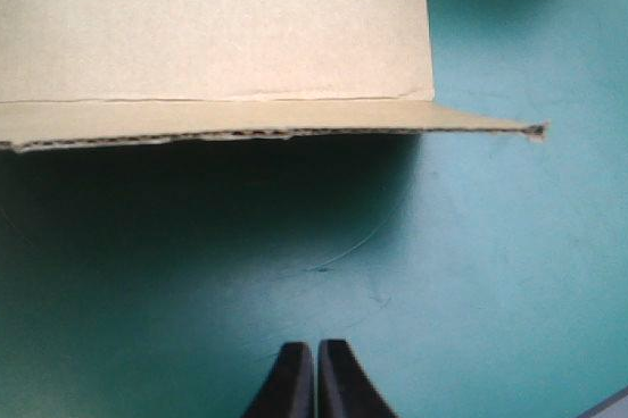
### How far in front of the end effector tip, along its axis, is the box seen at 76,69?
11.6 cm

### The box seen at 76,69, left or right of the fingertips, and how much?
Left 8.6 cm

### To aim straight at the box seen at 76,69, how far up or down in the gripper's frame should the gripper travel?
Up 5.5 cm

